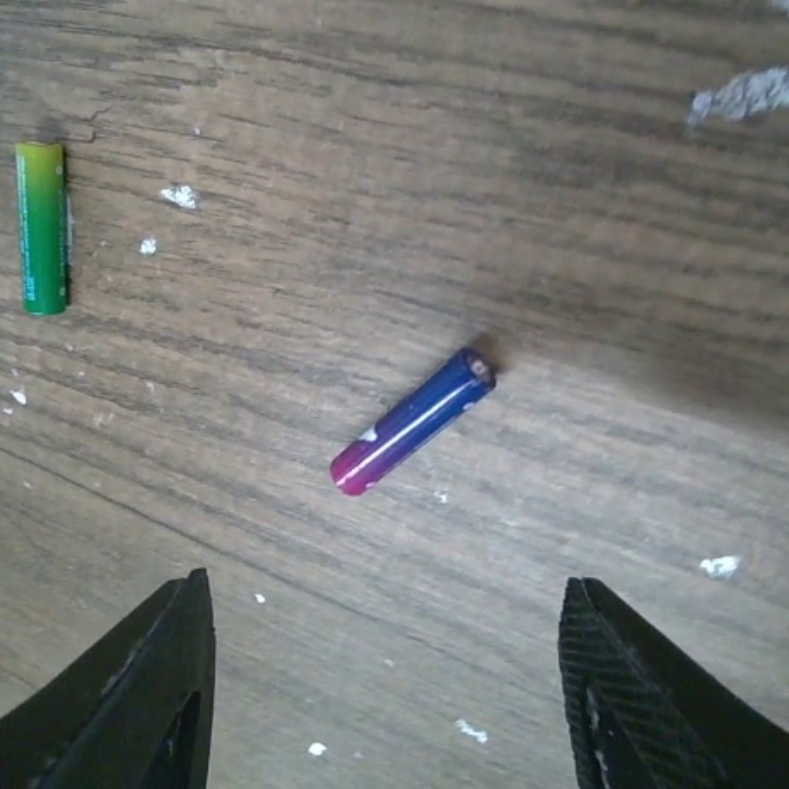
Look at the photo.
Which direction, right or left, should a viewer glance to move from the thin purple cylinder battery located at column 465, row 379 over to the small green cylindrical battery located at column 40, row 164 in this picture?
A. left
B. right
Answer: A.
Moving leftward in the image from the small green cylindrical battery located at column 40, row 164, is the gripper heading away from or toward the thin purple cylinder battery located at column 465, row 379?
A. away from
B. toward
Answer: A.
